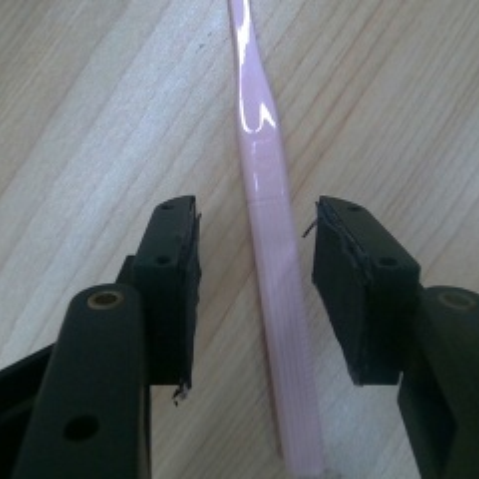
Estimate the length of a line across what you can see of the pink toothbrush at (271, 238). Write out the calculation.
Real size ≈ 1.3 cm
Edges: (254, 241), (295, 235)
Size in pixels = √((295 - 254)² + (241 - 235)²) = 41 px
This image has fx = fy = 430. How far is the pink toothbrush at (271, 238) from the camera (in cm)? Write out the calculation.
Depth = focal length · real size / size in pixels = 430 · 1.3 / 41 = 13.6 cm
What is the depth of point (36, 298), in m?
0.13
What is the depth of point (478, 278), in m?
0.14
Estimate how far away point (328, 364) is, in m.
0.14
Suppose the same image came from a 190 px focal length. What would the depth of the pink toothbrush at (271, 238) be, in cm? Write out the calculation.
Depth = focal length · real size / size in pixels = 190 · 1.3 / 41 = 6.0 cm
